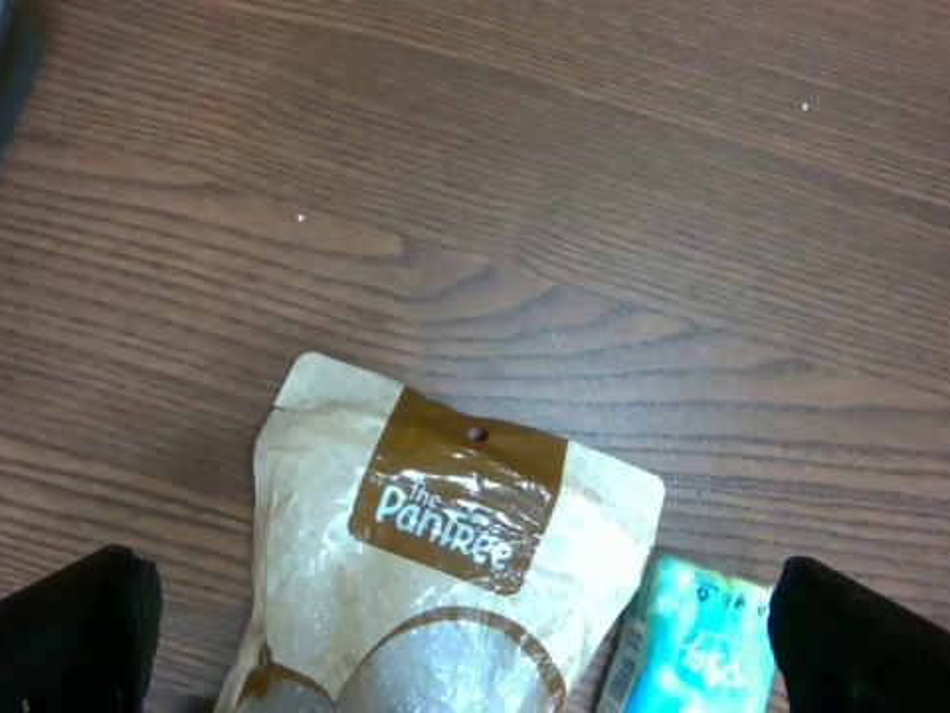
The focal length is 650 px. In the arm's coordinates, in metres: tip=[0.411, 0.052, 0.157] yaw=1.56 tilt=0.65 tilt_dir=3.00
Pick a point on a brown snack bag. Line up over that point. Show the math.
Brown snack bag: pixel (454, 531)
Where the gripper would land: (415, 522)
Offset right in the image ≈ 0.014 m
Offset up in the image ≈ -0.003 m
Image right, in the arm's axes = (cos(yaw), sin(yaw)) = (cos(1.56), sin(1.56)) = (0.011, 1.000)
Image up, in the arm's axes = (-sin(yaw), cos(yaw)) = (-1.000, 0.011)
Move = offset right × image right + offset up × image up = 0.014 × (0.011, 1.000) + (-0.003) × (-1.000, 0.011) = (0.003, 0.014) m
New position = tip + move = (0.411, 0.052) + (0.003, 0.014) = (0.414, 0.066) m
Distance to move = √(0.003² + 0.014²) = 0.014 m
Lined up before the move (within 0.02 m)? 0.014 < 0.02, so yes
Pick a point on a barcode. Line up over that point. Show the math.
Barcode: pixel (622, 676)
Where the gripper would land: (415, 522)
Offset right in the image ≈ 0.079 m
Offset up in the image ≈ -0.056 m
Image right, in the arm's axes = (cos(yaw), sin(yaw)) = (cos(1.56), sin(1.56)) = (0.011, 1.000)
Image up, in the arm's axes = (-sin(yaw), cos(yaw)) = (-1.000, 0.011)
Move = offset right × image right + offset up × image up = 0.079 × (0.011, 1.000) + (-0.056) × (-1.000, 0.011) = (0.057, 0.078) m
New position = tip + move = (0.411, 0.052) + (0.057, 0.078) = (0.468, 0.130) m
Distance to move = √(0.057² + 0.078²) = 0.097 m
Lined up before the move (within 0.02 m)? 0.097 ≥ 0.02, so no
